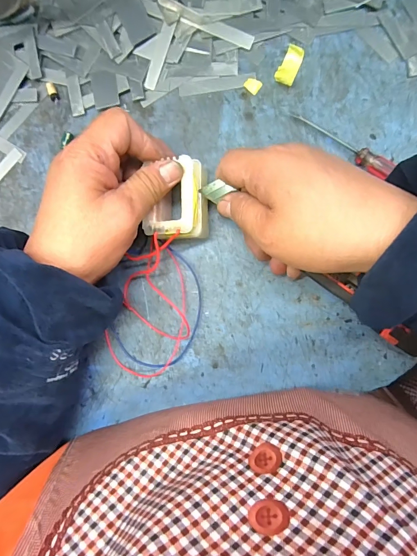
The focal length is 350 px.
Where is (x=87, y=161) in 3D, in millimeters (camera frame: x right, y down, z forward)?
(-77, -74, 226)

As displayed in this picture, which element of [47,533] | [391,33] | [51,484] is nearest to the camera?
[47,533]

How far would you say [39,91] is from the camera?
318mm

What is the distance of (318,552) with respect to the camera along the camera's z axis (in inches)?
5.18

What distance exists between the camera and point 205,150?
303 millimetres

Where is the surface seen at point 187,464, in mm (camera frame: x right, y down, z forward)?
(-11, 101, 191)

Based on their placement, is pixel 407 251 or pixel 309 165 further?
pixel 309 165

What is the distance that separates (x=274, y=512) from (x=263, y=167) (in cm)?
18.3

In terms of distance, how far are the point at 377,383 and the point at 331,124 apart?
213 mm

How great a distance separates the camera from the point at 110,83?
0.31 m

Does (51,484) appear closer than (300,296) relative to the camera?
Yes

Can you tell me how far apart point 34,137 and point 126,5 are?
5.40 inches

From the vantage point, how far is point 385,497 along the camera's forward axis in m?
0.17

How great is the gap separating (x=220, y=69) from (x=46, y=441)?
329 millimetres

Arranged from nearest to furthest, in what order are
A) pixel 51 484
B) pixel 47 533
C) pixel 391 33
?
pixel 47 533 → pixel 51 484 → pixel 391 33

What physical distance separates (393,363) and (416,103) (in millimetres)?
209

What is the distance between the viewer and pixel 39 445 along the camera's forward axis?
25.8 centimetres

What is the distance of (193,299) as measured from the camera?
1.000 ft

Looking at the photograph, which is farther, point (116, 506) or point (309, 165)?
point (309, 165)

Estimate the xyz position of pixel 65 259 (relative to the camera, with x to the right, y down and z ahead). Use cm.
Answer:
(-9.1, -1.2, 22.5)

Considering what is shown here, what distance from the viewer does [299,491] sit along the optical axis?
15.8 centimetres

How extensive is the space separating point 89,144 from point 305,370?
23.5cm

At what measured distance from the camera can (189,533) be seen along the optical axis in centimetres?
14.5
